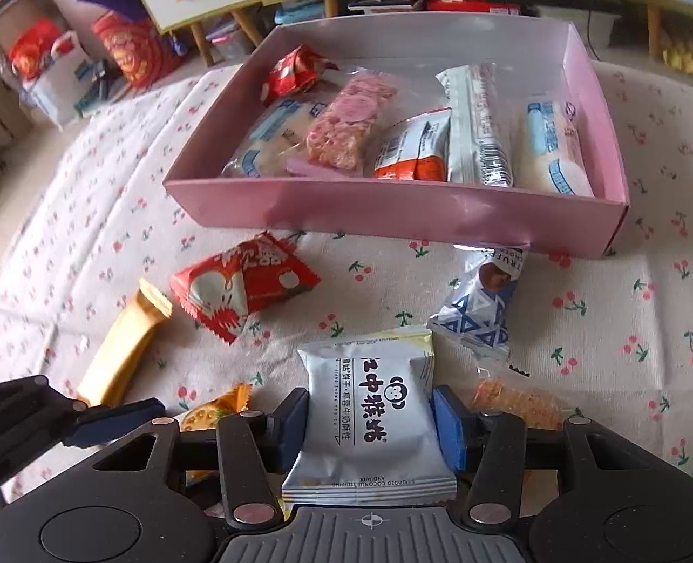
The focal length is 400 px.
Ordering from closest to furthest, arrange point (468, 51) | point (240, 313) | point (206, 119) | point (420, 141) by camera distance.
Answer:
point (240, 313) → point (420, 141) → point (206, 119) → point (468, 51)

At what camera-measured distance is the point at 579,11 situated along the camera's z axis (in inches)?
26.50

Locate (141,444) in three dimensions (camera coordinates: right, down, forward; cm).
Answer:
(-4.7, 3.6, 7.7)

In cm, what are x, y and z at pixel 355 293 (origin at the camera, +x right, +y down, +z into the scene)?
(0.5, 0.6, 20.8)

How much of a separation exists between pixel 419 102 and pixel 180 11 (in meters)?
1.099

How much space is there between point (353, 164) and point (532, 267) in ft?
0.378

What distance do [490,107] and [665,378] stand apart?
0.177 m

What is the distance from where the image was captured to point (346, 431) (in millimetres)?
122

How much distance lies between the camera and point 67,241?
1.028 feet

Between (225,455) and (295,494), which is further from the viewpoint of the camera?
(295,494)

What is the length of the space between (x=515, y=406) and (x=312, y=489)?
0.271 ft

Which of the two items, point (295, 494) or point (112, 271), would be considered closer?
point (295, 494)

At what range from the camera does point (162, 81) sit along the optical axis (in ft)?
3.979

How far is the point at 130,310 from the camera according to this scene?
0.733 ft

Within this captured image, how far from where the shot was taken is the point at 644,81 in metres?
0.242

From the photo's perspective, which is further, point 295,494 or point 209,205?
point 209,205

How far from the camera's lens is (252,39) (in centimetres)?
104.8

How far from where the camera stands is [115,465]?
0.223 ft

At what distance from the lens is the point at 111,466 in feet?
0.220

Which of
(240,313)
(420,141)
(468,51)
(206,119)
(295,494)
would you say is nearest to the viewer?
(295,494)

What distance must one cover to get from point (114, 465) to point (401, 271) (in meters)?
0.166

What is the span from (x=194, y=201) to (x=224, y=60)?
1.181 meters

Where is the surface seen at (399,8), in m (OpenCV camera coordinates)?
(0.118, -0.677, 0.825)
